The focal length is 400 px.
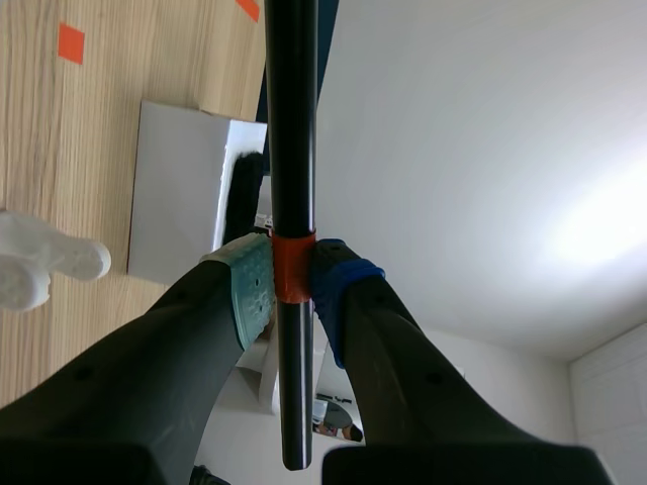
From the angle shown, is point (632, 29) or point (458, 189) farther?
point (458, 189)

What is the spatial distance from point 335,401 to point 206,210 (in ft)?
7.52

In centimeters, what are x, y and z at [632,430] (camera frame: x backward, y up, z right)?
(-197.3, -96.5, 153.0)

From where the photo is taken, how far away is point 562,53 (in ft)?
3.74

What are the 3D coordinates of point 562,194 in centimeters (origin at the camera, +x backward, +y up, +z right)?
(-153.3, 17.9, 91.0)

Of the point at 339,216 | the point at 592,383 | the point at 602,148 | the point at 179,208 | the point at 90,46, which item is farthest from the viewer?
the point at 592,383

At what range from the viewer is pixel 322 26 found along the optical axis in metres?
0.69

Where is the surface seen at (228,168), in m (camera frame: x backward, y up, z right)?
(-0.332, 0.061, -0.085)

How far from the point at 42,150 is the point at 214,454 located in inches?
92.00

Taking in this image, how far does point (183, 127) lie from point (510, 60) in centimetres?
118.4

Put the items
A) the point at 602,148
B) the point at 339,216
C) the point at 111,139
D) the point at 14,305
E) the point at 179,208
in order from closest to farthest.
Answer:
the point at 14,305 → the point at 111,139 → the point at 179,208 → the point at 602,148 → the point at 339,216

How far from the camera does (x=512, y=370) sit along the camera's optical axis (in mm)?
2581

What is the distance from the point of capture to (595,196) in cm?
150.1

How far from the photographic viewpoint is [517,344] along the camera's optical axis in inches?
100.73

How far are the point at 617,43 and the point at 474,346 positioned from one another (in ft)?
6.59

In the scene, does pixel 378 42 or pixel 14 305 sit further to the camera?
pixel 378 42

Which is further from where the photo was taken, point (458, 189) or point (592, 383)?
point (592, 383)

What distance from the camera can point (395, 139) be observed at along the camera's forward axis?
59.43 inches

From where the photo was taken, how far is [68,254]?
0.22 meters

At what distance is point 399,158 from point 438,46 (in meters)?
0.46

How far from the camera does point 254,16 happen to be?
51.6cm

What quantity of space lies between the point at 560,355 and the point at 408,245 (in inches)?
56.24

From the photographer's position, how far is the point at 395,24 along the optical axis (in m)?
1.18
